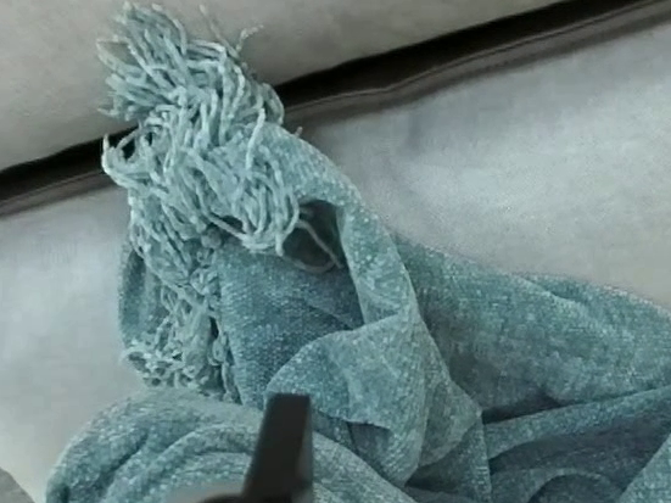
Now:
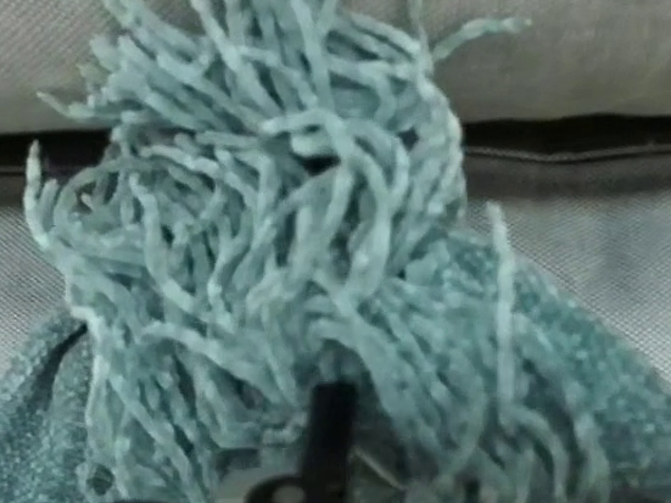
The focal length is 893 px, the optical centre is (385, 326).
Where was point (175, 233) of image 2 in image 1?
[156, 154]
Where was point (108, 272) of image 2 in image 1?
[135, 178]
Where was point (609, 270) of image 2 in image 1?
[409, 140]
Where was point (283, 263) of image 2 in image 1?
[180, 148]
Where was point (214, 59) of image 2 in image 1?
[146, 73]
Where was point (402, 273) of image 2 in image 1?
[219, 139]
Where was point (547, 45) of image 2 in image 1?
[281, 33]
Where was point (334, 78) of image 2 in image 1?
[190, 70]
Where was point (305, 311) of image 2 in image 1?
[185, 162]
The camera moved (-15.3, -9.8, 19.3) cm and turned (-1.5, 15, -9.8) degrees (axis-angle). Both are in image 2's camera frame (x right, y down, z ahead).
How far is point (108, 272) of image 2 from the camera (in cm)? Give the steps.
In image 1: (135, 178)
Lens distortion: small
With the camera's turn undone = (135, 178) rotated by (1.5, -15, 9.8) degrees = (-109, 68)
Disparity in x = -109 − 108 = -217 px
Pixels from centre = -109 − 385 = -494 px
Depth = (focal length × move right − pixels from centre × move ahead) / disparity = (893 × (-15.3) − (-494) × 19.3) / (-217) = (-13662.9 − (-9534.2)) / (-217) = -4128.7 / (-217) = 19.0 cm
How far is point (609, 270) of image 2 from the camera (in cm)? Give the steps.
In image 1: (409, 140)
Lens distortion: small
With the camera's turn undone = (409, 140) rotated by (1.5, -15, 9.8) degrees = (207, 97)
Disparity in x = 207 − 609 = -402 px
Pixels from centre = 207 − 385 = -178 px
Depth = (focal length × move right − pixels from centre × move ahead) / disparity = (893 × (-15.3) − (-178) × 19.3) / (-402) = (-13662.9 − (-3435.4)) / (-402) = -10227.5 / (-402) = 25.4 cm
